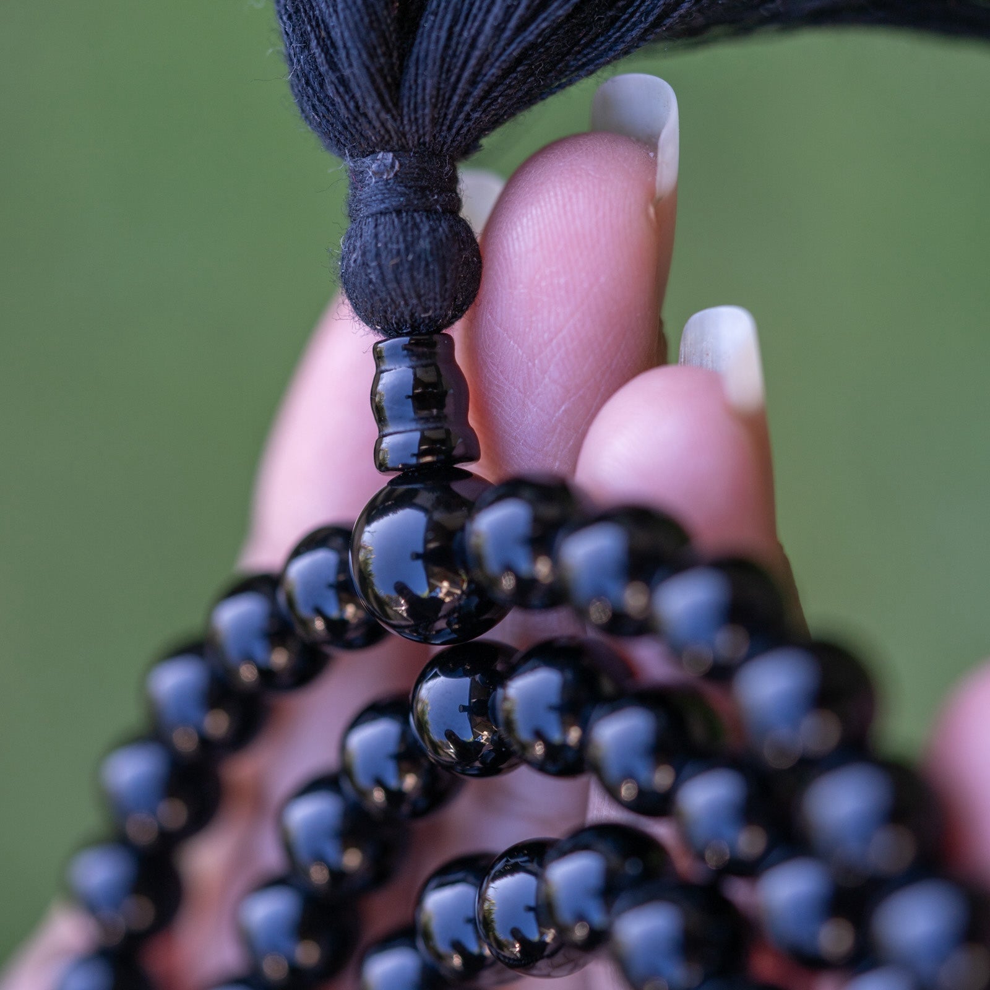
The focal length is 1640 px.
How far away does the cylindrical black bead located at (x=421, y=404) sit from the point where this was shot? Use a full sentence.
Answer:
The picture puts the cylindrical black bead located at (x=421, y=404) at a depth of 10 cm.
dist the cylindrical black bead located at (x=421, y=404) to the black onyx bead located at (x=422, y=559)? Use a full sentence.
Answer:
Between the cylindrical black bead located at (x=421, y=404) and the black onyx bead located at (x=422, y=559), the distance is 1 cm.
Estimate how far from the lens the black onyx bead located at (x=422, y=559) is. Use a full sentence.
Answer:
From where the picture was taken, the black onyx bead located at (x=422, y=559) is about 10 cm away.
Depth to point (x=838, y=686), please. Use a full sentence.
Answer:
The range from the camera to point (x=838, y=686) is 8 cm.
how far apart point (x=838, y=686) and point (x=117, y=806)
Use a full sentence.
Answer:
The distance separating point (x=838, y=686) and point (x=117, y=806) is roughly 6 cm.
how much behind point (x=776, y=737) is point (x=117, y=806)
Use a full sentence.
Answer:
Depth-wise, point (x=117, y=806) exceeds point (x=776, y=737) by 4 cm.
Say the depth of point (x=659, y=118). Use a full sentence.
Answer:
From where the picture was taken, point (x=659, y=118) is about 11 cm away.
